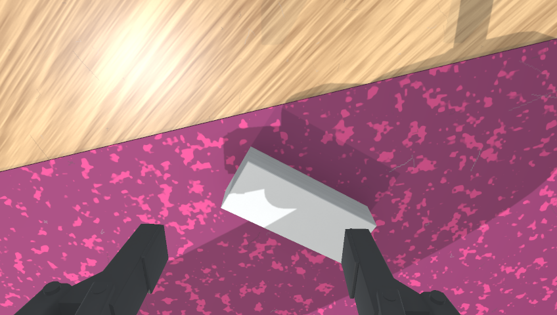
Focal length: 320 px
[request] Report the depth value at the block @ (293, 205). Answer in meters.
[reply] 0.191 m
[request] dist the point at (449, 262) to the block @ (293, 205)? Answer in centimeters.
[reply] 13.5 cm
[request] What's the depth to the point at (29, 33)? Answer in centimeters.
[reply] 17.5 cm
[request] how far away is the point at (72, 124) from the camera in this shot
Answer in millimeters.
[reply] 195 mm
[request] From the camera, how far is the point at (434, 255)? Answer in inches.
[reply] 9.3 in
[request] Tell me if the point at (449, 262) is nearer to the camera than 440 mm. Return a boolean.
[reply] true
